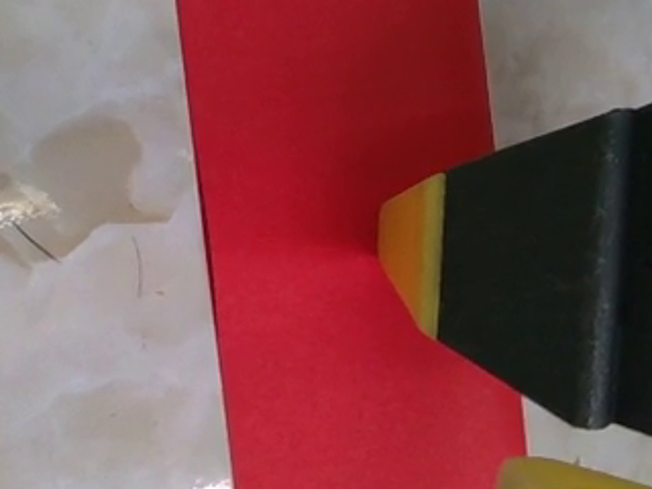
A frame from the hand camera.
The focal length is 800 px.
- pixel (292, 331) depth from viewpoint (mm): 206
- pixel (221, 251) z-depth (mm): 191
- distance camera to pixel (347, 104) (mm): 218
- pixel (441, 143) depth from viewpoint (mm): 243
